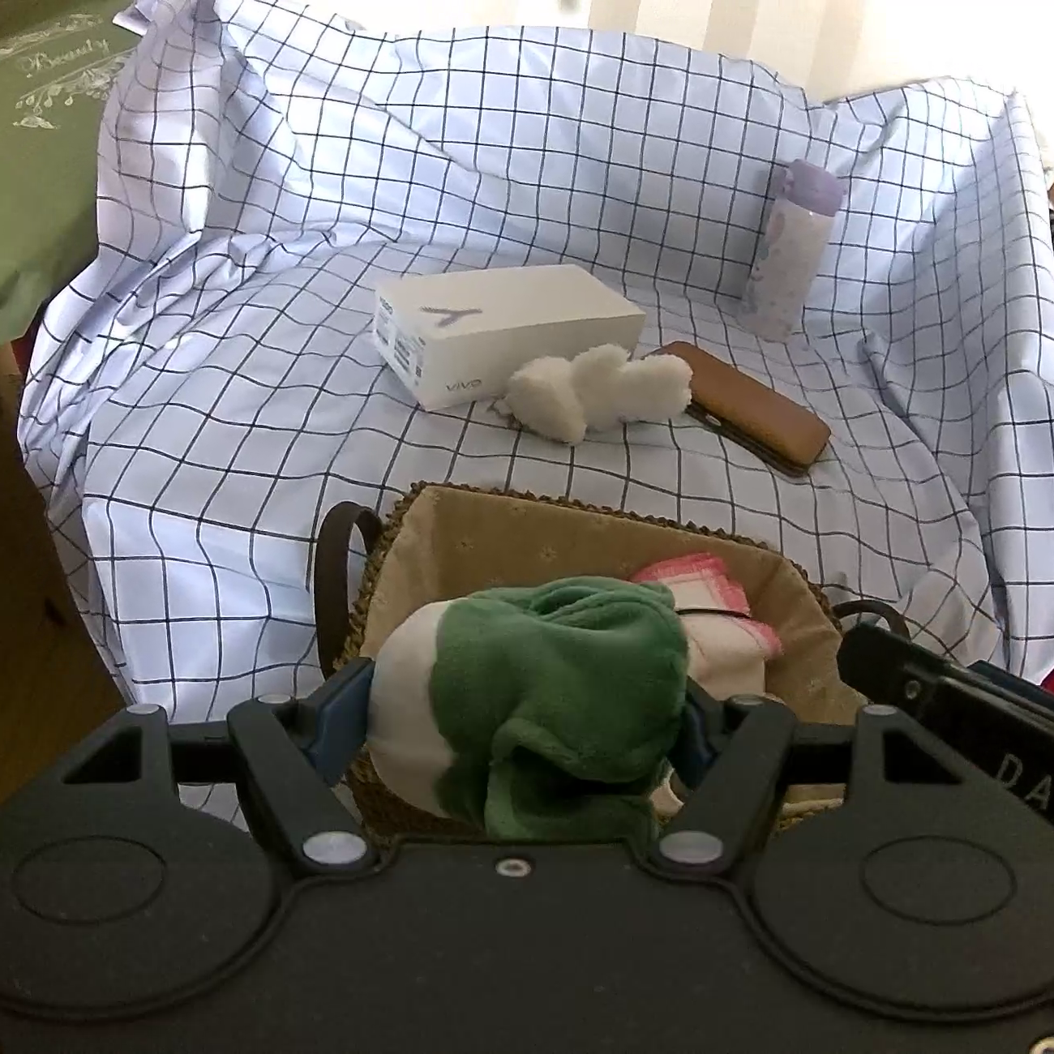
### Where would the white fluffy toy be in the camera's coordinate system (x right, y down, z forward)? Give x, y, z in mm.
(49, -84, 354)

